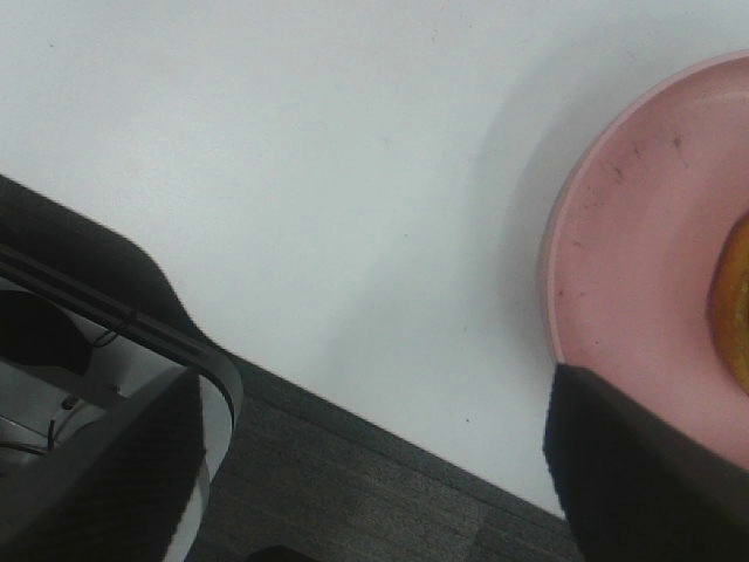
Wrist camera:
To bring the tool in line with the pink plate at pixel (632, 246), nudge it right.
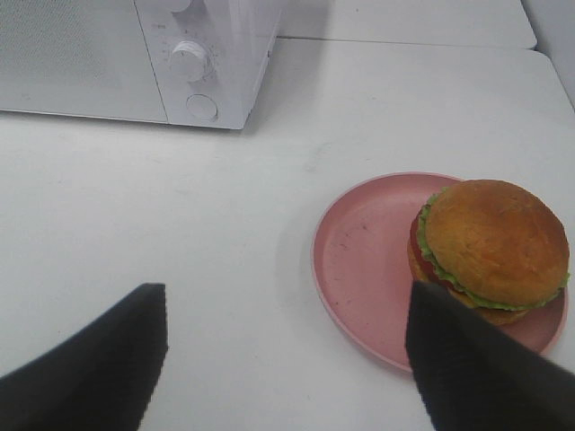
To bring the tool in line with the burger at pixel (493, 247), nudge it right.
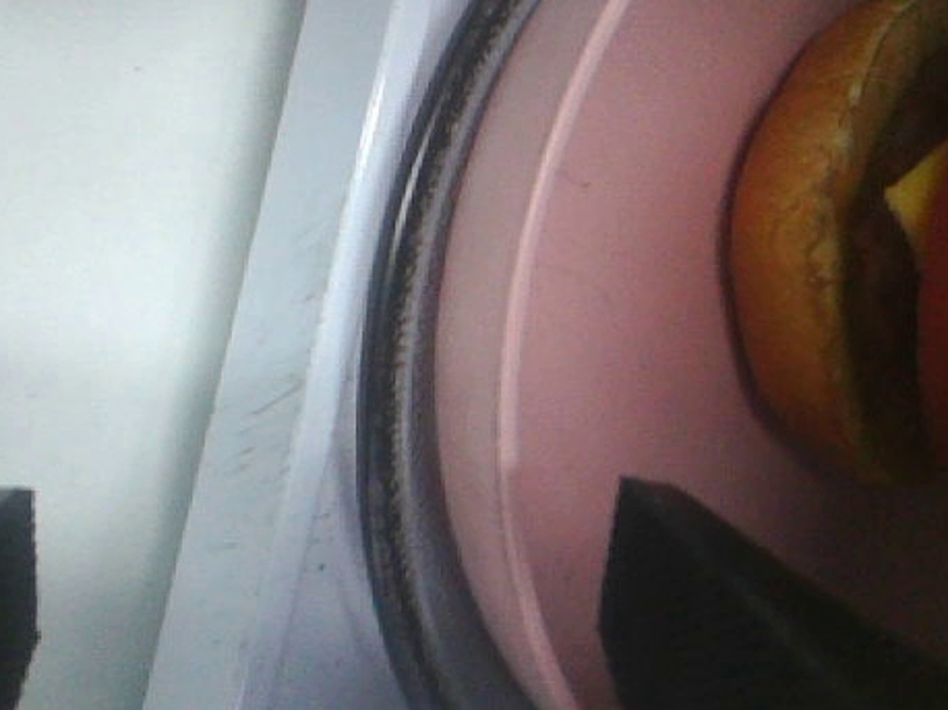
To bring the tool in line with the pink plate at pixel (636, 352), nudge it right.
